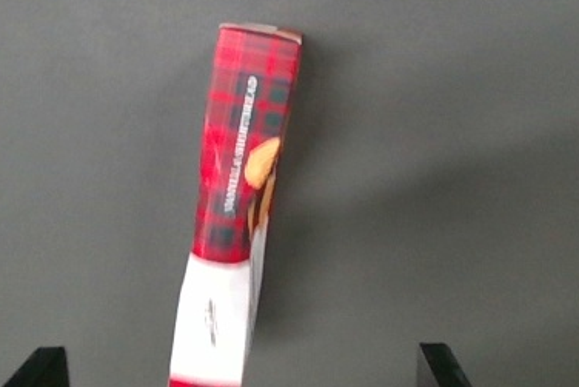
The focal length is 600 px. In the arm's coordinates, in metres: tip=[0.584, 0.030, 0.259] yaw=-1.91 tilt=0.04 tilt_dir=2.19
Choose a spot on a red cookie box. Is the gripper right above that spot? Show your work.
Red cookie box: pixel (236, 198)
Spot straight below the gripper: (265, 199)
Offset right in the picture: about -0.015 m
Offset up in the picture: about 0.003 m
Picture right, in the arm's axes = (cos(yaw), sin(yaw)) = (cos(-1.91), sin(-1.91)) = (-0.333, -0.943)
Picture up, in the arm's axes = (-sin(yaw), cos(yaw)) = (0.943, -0.333)
Move = offset right * picture right + offset up * picture up = -0.015 * (-0.333, -0.943) + 0.003 * (0.943, -0.333) = (0.008, 0.013) m
Target = tip + move = (0.584, 0.030) + (0.008, 0.013) = (0.592, 0.043) m
Distance to move = sqrt(0.008^2 + 0.013^2) = 0.015 m
Lined up (within 0.02 m)? 0.015 < 0.02, so yes
